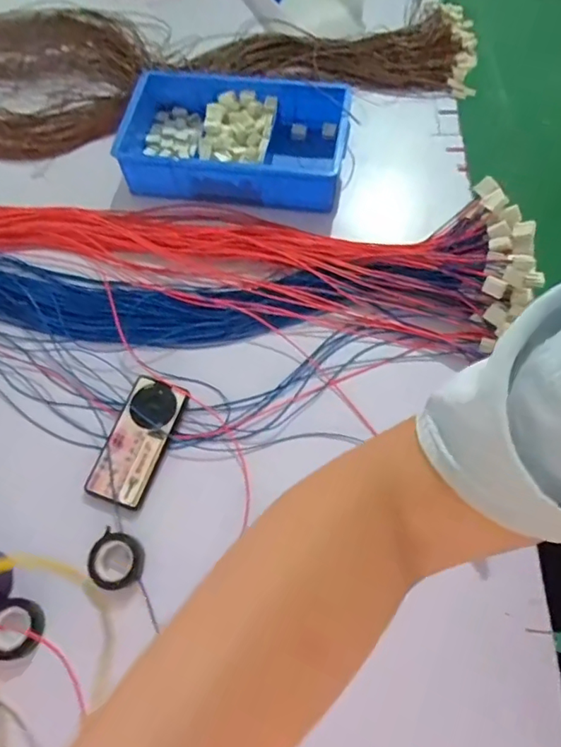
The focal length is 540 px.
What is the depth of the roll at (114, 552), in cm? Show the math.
Opposite edges: (109, 527), (109, 591)
Real span ~ 7.4 cm
Apparent span = 591 - 527 = 64 px
Depth = focal length * real span / apparent span = 540 * 7.4 / 64 = 62.4 cm
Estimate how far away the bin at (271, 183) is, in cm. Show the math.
Opposite edges: (118, 128), (346, 148)
Real span ~ 36.1 cm
Apparent span = sqrt((346 - 118)**2 + (148 - 128)**2) = 229 px
Depth = focal length * real span / apparent span = 540 * 36.1 / 229 = 85.1 cm
